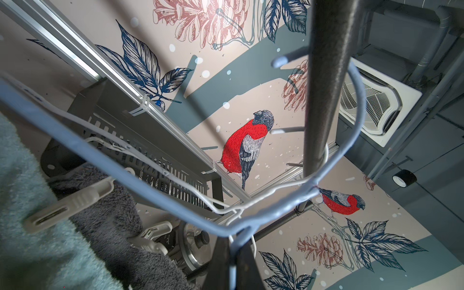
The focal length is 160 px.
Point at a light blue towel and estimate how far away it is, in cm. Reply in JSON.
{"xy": [50, 259], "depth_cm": 12.6}
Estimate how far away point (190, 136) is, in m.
0.460
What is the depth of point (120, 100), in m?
0.265
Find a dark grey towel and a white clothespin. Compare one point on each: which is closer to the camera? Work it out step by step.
Dark grey towel: at (108, 221), depth ≈ 17.8 cm
White clothespin: at (84, 197), depth ≈ 12.2 cm
Comparison: 12.2 < 17.8
Closer: white clothespin
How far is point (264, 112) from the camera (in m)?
0.520
